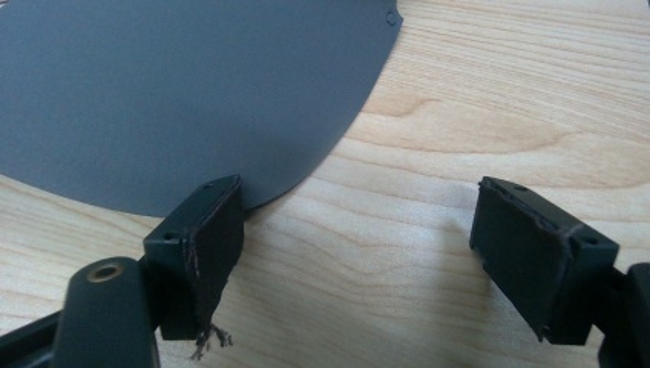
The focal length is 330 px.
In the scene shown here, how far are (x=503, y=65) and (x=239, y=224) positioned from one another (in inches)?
5.04

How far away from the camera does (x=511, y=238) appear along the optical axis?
0.08 metres

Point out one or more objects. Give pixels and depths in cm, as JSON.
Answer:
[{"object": "grey brim", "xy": [190, 92], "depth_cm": 10.5}]

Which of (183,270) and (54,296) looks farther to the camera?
(54,296)

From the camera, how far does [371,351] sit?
9.0 centimetres

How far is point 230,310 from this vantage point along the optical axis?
95mm

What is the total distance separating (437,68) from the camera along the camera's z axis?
0.14 metres

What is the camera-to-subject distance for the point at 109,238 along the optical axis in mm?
105

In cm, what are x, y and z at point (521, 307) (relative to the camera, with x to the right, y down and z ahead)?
(4.3, 2.7, 7.2)

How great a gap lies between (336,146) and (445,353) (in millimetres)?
73

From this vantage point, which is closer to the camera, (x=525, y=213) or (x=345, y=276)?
(x=525, y=213)

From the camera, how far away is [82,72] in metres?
0.10

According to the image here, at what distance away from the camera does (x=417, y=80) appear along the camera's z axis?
0.14m

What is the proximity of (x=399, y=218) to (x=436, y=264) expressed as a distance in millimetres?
18

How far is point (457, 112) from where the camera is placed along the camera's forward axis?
12.9 cm

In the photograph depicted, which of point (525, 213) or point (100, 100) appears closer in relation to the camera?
point (525, 213)

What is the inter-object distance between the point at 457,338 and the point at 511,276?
27mm

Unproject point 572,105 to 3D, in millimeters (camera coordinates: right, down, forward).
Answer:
(98, -31, 131)
